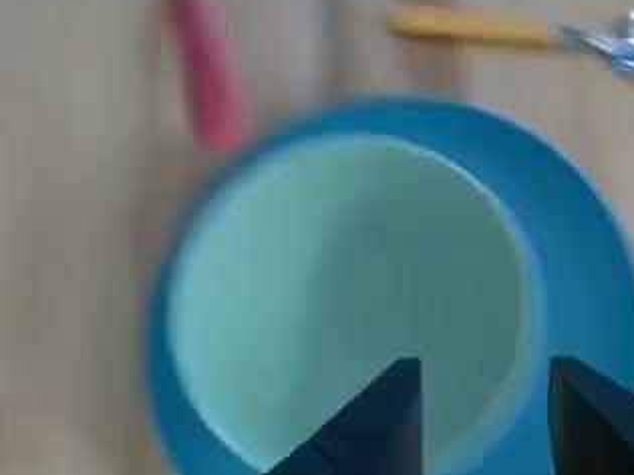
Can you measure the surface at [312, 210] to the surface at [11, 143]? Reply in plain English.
The surface at [11, 143] lies at a distance from the surface at [312, 210] of about 7.4in.
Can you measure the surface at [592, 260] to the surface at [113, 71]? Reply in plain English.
The surface at [113, 71] lies at a distance from the surface at [592, 260] of about 11.6in.
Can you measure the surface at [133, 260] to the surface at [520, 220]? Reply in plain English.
The surface at [520, 220] lies at a distance from the surface at [133, 260] of about 8.4in.
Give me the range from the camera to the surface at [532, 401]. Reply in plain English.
The surface at [532, 401] sits 12.9in from the camera.
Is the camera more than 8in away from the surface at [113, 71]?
yes
